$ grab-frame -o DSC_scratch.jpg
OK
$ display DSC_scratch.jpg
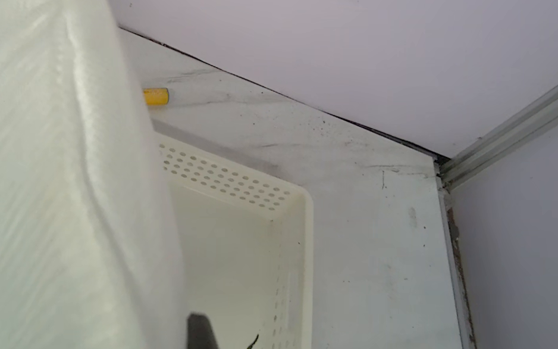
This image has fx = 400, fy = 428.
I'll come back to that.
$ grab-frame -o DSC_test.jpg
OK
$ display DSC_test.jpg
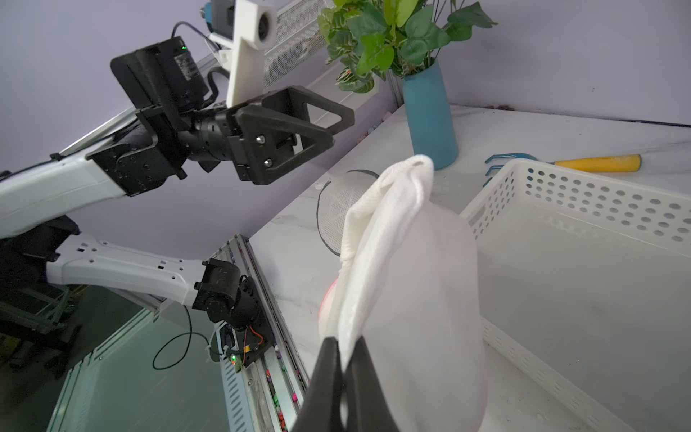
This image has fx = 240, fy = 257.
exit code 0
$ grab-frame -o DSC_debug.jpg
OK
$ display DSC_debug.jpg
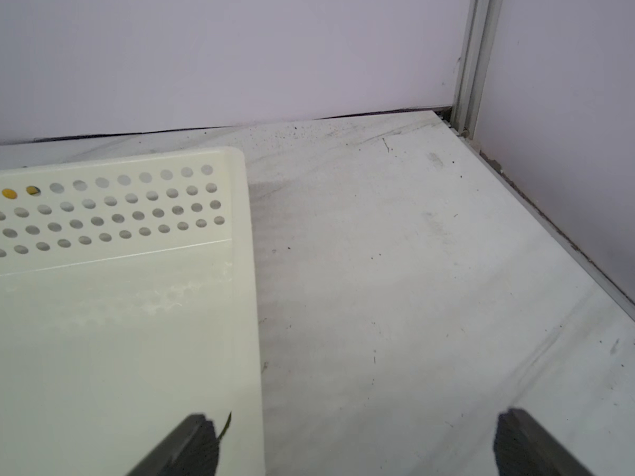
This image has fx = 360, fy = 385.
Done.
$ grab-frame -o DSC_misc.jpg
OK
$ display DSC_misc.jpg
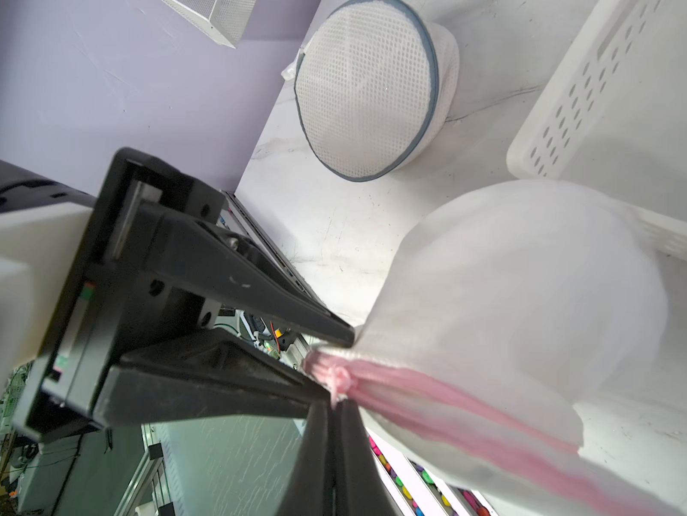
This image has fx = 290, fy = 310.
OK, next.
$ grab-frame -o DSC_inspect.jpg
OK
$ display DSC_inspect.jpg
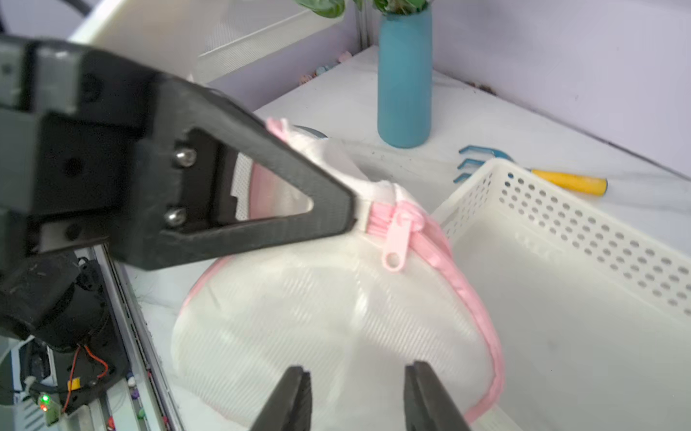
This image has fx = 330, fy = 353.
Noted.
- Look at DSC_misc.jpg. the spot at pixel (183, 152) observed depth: 58.0 centimeters.
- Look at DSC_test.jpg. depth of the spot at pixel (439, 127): 51.1 centimeters.
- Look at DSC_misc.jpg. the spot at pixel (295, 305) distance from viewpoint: 10.9 centimeters.
